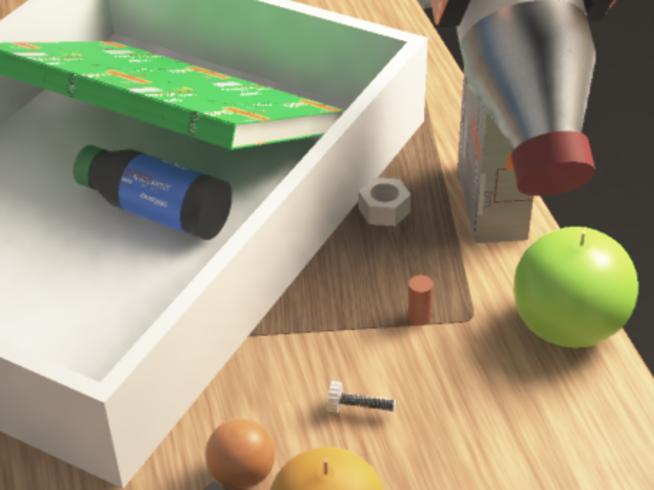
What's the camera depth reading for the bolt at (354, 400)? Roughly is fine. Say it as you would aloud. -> Seventy-three centimetres.
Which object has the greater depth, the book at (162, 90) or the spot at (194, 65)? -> The spot at (194, 65).
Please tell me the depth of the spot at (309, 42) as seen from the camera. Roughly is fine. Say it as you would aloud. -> Ninety-five centimetres.
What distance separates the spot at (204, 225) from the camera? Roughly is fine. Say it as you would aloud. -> Eighty-three centimetres.
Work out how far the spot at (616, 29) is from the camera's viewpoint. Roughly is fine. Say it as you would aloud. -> Two hundred seventy-five centimetres.
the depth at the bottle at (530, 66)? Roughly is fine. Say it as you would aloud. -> Forty-six centimetres.
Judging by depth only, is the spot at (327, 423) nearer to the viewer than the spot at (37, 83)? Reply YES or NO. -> YES.
